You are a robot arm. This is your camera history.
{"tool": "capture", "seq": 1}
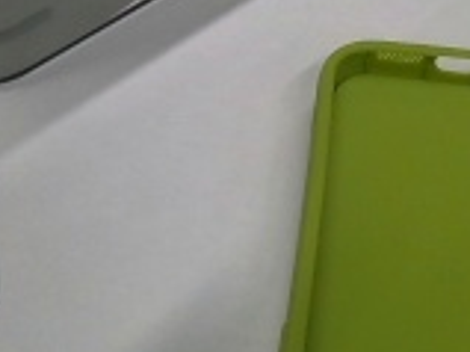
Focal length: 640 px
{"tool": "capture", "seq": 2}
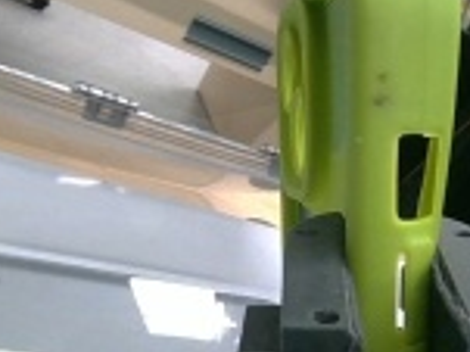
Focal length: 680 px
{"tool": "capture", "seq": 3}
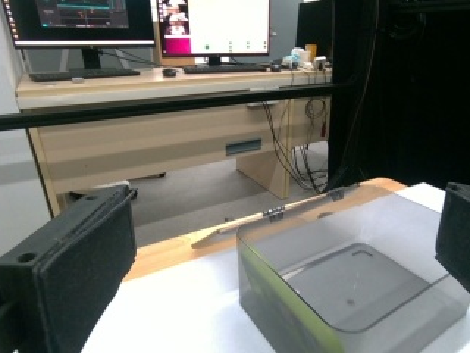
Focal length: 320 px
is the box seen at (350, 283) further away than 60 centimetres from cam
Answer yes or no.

No

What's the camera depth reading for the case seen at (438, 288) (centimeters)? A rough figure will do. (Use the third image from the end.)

15

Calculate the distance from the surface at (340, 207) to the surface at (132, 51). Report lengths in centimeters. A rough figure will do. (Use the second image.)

224

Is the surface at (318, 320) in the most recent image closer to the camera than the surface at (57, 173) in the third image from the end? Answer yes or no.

No

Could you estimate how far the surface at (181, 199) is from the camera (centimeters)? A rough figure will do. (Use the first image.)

17

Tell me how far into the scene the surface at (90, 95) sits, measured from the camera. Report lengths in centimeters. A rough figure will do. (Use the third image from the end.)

19

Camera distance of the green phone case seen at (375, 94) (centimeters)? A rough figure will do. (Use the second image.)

9

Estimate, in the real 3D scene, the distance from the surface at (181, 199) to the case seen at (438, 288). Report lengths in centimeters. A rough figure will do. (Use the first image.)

7

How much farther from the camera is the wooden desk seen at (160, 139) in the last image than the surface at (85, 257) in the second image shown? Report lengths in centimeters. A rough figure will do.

108

